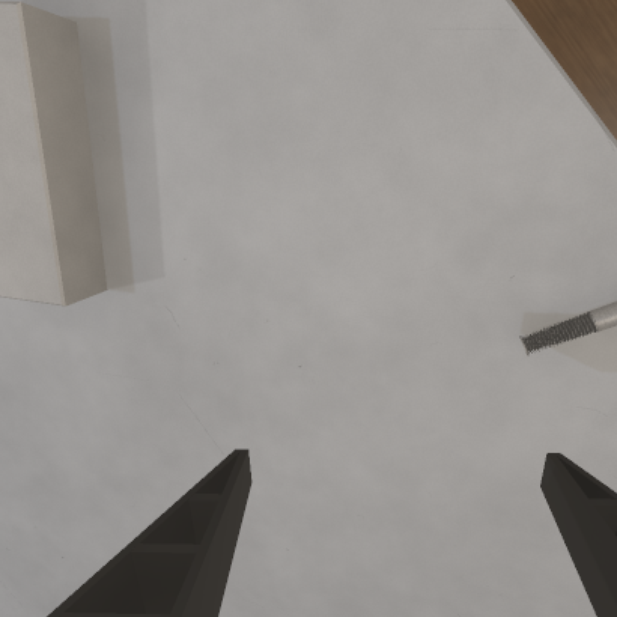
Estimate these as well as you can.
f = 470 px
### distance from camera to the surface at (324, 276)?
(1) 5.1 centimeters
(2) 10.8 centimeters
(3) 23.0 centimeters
3

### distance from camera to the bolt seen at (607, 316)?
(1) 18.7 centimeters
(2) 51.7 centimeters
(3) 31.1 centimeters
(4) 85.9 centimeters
1

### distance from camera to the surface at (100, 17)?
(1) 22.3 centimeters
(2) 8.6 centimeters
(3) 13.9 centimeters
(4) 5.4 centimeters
1

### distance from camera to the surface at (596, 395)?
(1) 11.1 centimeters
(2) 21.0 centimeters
2

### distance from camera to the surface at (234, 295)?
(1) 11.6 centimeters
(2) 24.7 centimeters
2

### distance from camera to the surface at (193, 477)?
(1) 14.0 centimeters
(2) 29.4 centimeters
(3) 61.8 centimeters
2

